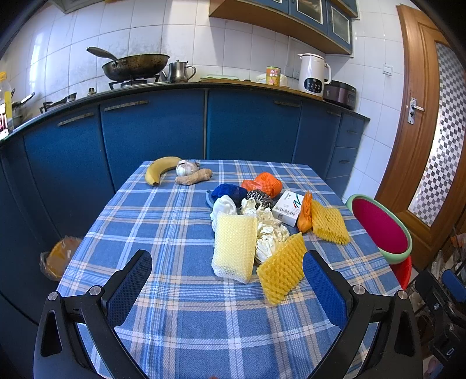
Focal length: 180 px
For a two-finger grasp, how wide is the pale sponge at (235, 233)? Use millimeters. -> about 51 millimeters
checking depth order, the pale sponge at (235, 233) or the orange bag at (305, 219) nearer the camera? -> the pale sponge
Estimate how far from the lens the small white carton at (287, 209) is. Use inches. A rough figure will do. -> about 13 inches
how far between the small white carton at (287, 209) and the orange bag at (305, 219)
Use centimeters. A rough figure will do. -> about 4 centimeters
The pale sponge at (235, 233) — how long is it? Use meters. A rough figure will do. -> about 0.08 meters
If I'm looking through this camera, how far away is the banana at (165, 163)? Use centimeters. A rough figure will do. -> about 45 centimeters
